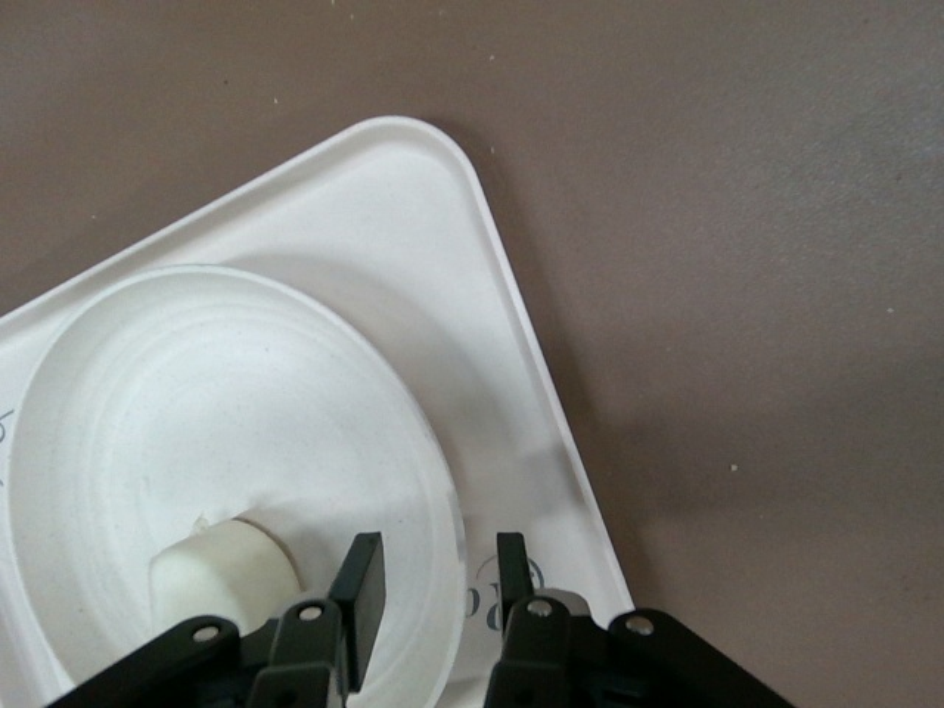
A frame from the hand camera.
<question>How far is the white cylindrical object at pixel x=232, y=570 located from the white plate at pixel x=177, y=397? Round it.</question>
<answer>Roughly 3in in a straight line.</answer>
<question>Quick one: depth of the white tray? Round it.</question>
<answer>The camera is 8in from the white tray.</answer>
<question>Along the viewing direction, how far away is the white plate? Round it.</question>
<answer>About 9in.</answer>
